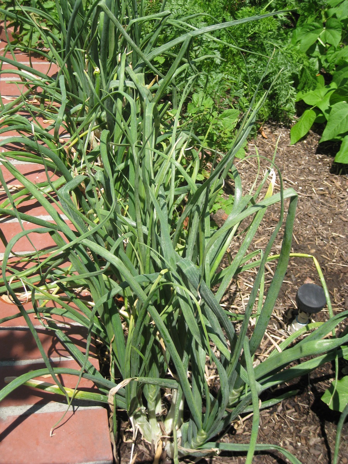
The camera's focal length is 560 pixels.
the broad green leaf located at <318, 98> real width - 61 millimetres
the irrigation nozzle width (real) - 41 millimetres
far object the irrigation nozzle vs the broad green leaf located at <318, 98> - The broad green leaf
